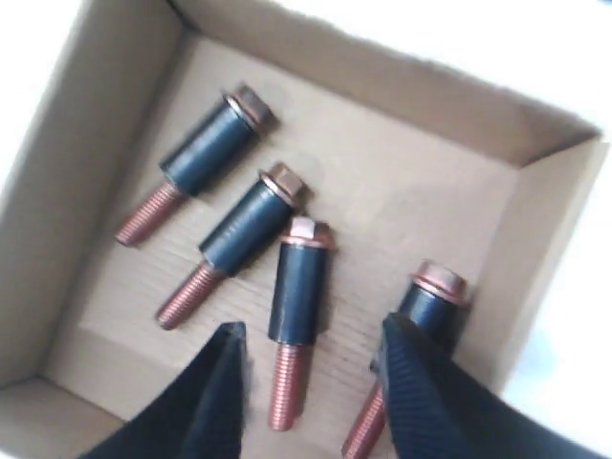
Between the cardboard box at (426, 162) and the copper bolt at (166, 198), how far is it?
90 millimetres

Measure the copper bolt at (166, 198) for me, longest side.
28 millimetres

